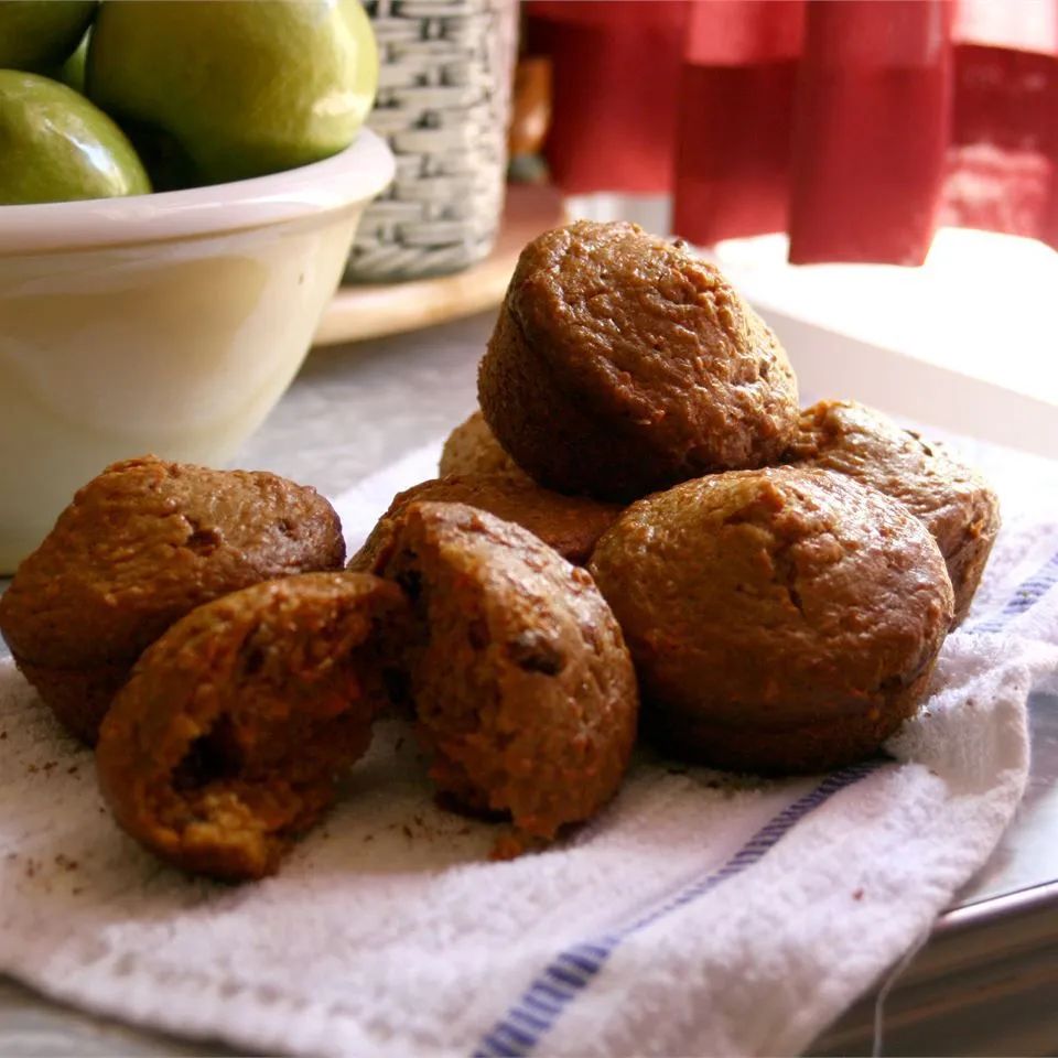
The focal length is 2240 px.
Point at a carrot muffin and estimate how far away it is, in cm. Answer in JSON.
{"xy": [775, 616], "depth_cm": 43.5}
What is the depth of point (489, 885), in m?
0.407
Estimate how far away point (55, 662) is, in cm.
45.4
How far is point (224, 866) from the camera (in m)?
0.412
